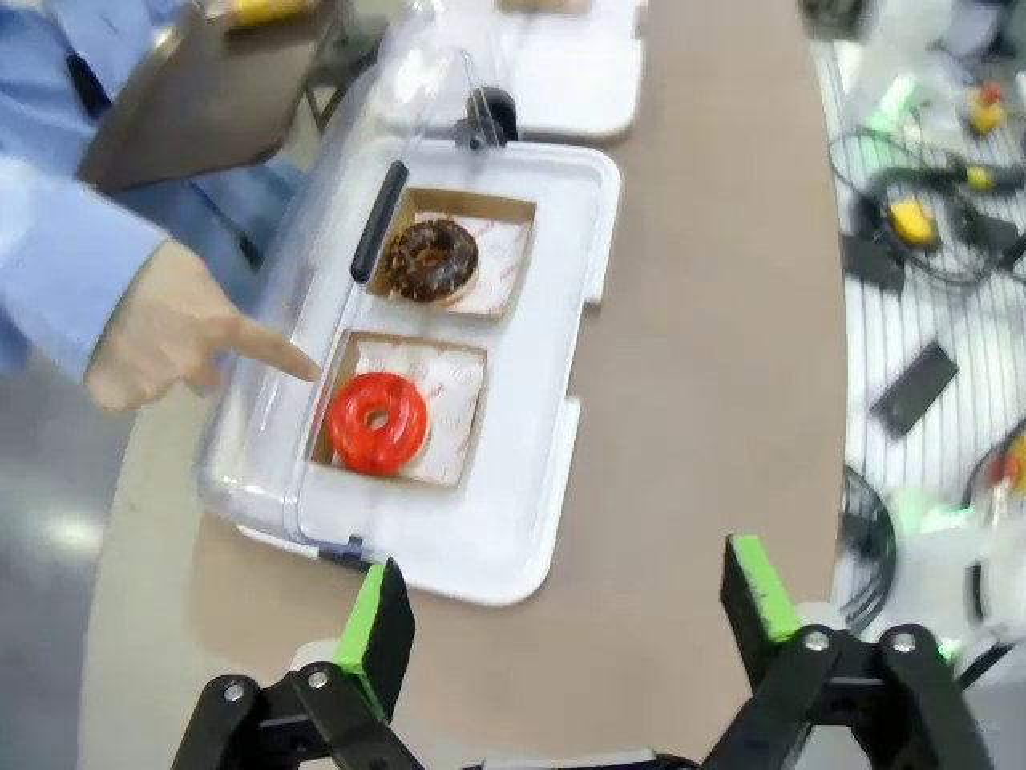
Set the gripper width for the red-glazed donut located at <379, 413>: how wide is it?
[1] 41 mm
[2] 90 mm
2
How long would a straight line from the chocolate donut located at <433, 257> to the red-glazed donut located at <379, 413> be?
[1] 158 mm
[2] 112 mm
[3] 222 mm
1
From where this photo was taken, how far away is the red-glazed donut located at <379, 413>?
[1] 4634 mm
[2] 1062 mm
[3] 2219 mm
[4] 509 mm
4
